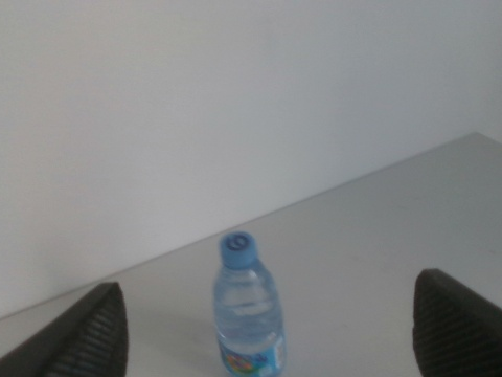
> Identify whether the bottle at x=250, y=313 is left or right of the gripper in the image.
Left.
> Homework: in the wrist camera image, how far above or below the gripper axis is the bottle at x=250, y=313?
6.9 in down.
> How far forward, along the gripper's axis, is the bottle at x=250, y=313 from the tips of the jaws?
About 9.2 in.
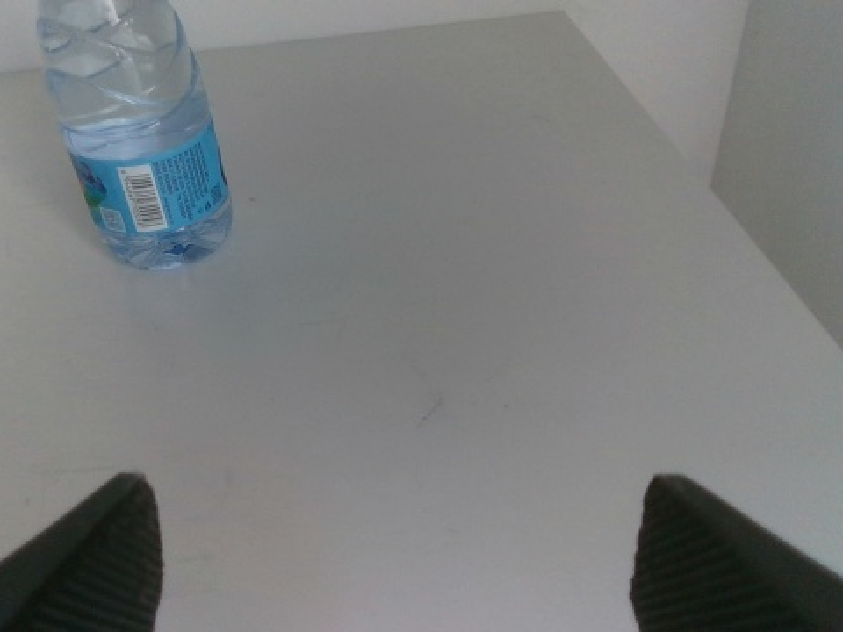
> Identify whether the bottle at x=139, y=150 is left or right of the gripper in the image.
Left.
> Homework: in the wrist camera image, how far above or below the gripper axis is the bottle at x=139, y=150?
0.9 in up.
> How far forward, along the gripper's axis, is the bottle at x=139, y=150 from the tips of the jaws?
About 9.6 in.
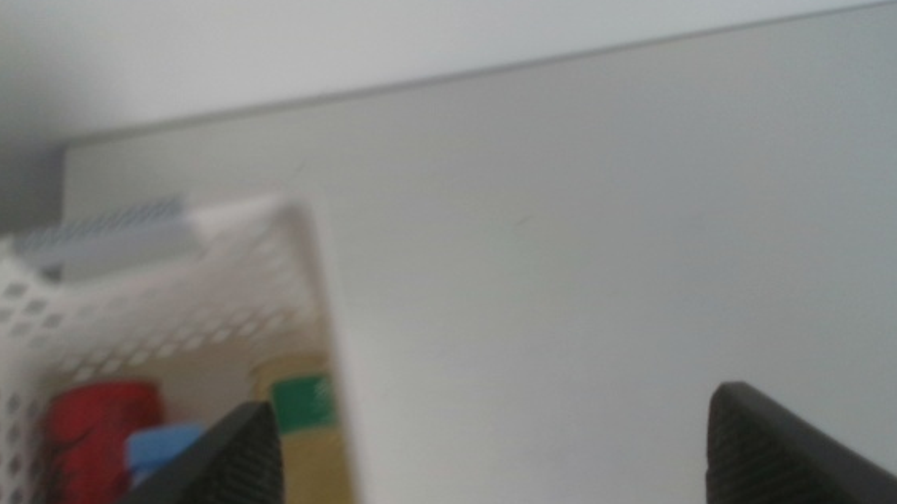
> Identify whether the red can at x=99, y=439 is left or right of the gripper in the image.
Left.
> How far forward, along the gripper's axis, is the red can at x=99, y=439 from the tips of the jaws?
About 8.5 in.
